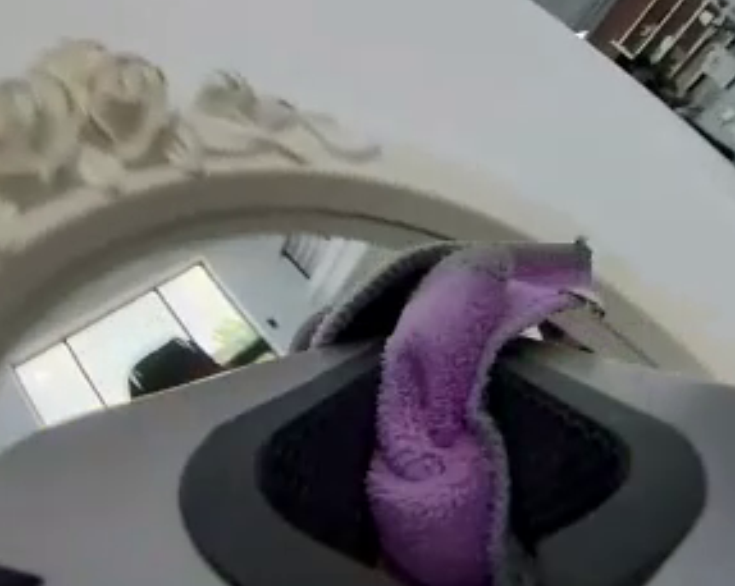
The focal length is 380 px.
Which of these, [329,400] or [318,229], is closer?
[329,400]

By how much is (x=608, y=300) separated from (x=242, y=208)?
25.9cm

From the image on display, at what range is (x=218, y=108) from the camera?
0.596 ft

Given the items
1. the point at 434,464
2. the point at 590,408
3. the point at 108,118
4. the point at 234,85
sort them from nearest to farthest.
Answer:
the point at 590,408 → the point at 434,464 → the point at 108,118 → the point at 234,85

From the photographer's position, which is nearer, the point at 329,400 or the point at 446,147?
the point at 329,400

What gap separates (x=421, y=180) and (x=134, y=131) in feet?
0.531

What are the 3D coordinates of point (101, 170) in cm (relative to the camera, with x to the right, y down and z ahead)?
(-11.8, -4.5, 15.1)

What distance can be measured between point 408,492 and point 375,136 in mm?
200

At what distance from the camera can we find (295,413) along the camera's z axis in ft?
0.261

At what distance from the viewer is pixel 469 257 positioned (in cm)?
10.2

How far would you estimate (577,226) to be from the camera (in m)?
0.278

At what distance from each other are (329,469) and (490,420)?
0.039 meters

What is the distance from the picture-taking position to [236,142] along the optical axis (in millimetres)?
186

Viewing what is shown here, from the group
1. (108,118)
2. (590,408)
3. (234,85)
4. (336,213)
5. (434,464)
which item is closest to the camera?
(590,408)

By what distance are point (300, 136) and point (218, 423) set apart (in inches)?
6.79

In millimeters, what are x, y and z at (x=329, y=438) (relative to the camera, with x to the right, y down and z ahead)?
(-9, 32, 89)

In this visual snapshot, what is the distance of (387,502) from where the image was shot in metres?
0.099

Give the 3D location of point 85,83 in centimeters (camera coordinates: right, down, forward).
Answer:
(-13.2, -8.2, 14.1)

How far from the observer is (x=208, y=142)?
0.178 metres

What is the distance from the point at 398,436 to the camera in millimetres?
98

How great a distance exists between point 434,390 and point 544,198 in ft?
0.797

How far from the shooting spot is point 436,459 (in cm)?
9.6

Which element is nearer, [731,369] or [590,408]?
[590,408]
